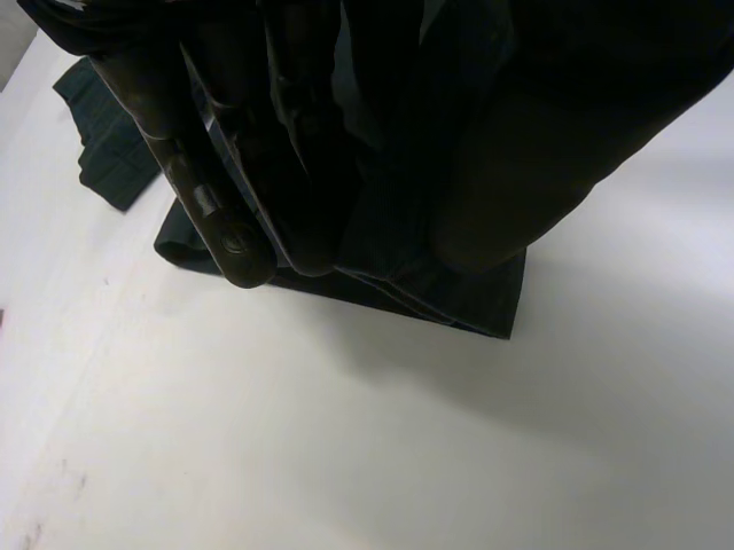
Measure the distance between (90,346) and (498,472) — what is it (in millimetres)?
254

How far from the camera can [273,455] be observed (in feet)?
0.583

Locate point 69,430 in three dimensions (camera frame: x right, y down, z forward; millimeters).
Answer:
(-171, 87, 255)

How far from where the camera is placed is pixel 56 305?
12.46 inches

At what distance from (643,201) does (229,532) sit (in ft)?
0.629

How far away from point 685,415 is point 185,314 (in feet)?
0.717

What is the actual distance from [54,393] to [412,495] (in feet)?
0.812

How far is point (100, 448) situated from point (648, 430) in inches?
9.83

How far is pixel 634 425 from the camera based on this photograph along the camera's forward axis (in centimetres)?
12.2

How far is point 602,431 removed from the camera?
0.125m

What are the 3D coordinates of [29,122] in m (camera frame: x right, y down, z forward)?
(-0.383, -0.178, 0.504)

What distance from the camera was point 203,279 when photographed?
0.797 feet

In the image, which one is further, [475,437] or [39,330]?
[39,330]

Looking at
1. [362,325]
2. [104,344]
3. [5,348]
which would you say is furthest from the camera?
[5,348]

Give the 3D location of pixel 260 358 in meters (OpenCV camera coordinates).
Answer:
(-0.048, 0.035, 0.201)

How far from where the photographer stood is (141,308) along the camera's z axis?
0.262 m

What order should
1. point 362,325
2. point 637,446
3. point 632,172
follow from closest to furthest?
point 637,446 → point 632,172 → point 362,325

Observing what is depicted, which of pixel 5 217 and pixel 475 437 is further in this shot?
pixel 5 217

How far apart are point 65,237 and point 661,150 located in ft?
1.276

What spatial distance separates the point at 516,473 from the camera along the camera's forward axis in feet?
0.433

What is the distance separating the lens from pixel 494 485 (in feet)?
0.438

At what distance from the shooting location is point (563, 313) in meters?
0.142

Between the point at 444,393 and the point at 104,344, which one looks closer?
the point at 444,393
